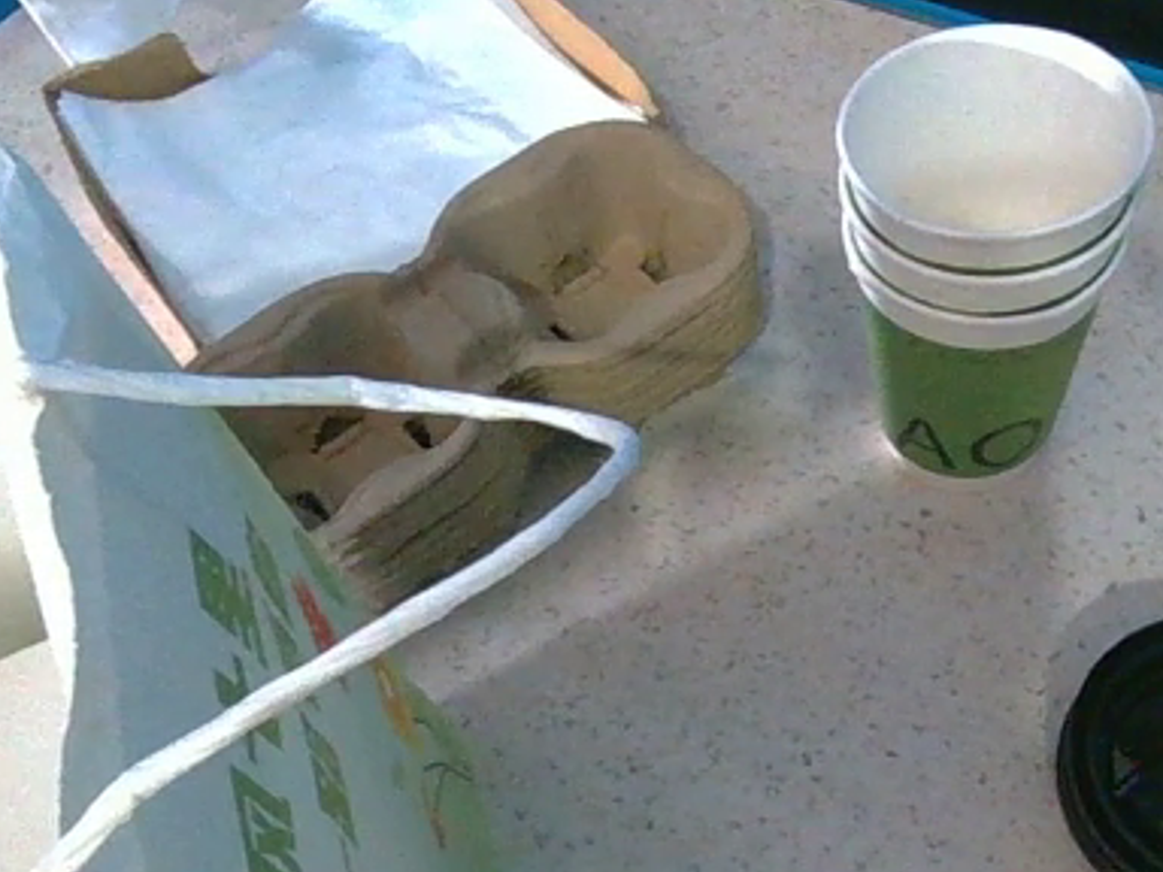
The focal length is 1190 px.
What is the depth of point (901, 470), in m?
0.453
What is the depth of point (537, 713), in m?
0.416
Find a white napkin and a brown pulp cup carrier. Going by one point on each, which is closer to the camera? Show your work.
White napkin: pixel (304, 171), depth ≈ 51.8 cm
Brown pulp cup carrier: pixel (586, 280), depth ≈ 46.1 cm
Comparison: 46.1 < 51.8
Closer to the camera: brown pulp cup carrier
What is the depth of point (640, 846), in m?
0.389
